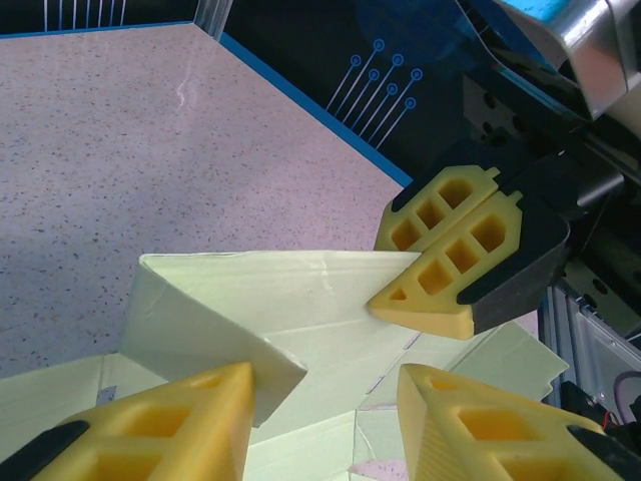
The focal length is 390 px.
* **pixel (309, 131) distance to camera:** 58.5 centimeters
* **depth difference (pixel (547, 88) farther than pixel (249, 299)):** 2.7 centimeters
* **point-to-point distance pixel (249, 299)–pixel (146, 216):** 27.1 centimeters
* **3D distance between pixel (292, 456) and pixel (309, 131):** 46.1 centimeters
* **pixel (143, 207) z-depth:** 35.0 centimeters
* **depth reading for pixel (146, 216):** 34.6 centimeters
